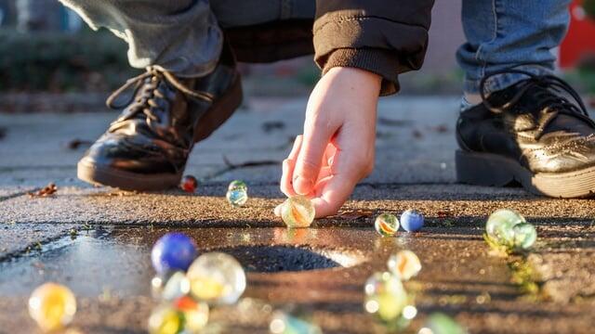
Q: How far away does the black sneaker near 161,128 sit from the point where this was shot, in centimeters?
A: 109.9 centimeters
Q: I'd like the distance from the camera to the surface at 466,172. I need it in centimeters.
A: 114.2 centimeters
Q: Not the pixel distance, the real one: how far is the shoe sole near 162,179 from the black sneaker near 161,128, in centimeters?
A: 4.9 centimeters
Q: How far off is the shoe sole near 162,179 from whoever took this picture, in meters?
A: 1.095 meters
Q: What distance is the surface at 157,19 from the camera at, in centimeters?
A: 110.1 centimeters
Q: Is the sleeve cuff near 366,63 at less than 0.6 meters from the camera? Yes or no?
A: no
